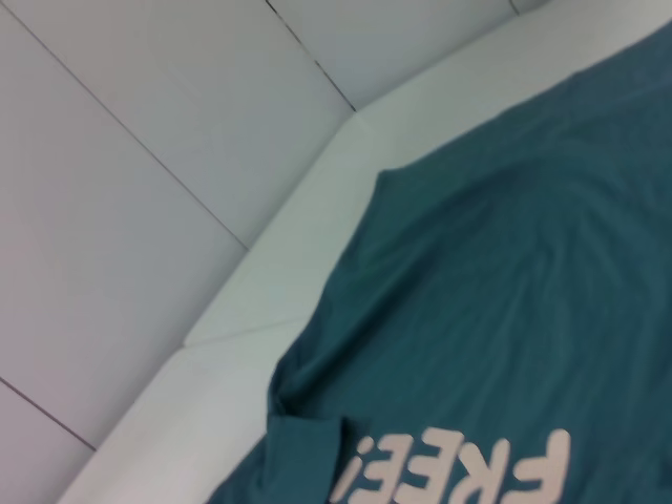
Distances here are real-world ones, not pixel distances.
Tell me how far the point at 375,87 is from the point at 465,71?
271 millimetres

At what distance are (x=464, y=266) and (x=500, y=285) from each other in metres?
0.058

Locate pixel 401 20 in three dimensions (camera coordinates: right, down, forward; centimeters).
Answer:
(9.7, -38.2, 104.1)

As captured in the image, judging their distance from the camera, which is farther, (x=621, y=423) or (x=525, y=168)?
(x=525, y=168)

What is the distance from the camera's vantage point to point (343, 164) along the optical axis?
1.033 meters

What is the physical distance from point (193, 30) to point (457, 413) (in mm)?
857

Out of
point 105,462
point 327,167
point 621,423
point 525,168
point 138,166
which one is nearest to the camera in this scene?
point 621,423

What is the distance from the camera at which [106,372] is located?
0.903 m

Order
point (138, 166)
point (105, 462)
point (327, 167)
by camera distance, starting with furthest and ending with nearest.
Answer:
point (327, 167) → point (138, 166) → point (105, 462)

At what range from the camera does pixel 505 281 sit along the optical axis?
475mm

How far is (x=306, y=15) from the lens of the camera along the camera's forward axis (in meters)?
1.124

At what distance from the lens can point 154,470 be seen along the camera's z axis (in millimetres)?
666

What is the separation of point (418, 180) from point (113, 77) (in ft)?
1.687

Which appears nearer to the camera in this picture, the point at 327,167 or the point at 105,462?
the point at 105,462

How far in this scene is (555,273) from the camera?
442mm

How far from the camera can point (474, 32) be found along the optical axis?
39.31 inches

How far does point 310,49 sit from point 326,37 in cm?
4.9

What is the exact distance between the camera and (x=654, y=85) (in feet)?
1.758

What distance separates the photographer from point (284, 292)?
0.790 metres

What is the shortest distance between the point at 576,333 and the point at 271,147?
823mm

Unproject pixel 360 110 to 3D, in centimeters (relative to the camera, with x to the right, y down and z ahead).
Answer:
(3.6, -27.7, 122.2)

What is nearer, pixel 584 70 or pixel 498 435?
pixel 498 435

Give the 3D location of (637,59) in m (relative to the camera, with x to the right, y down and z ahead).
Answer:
(0.272, -0.180, 0.591)
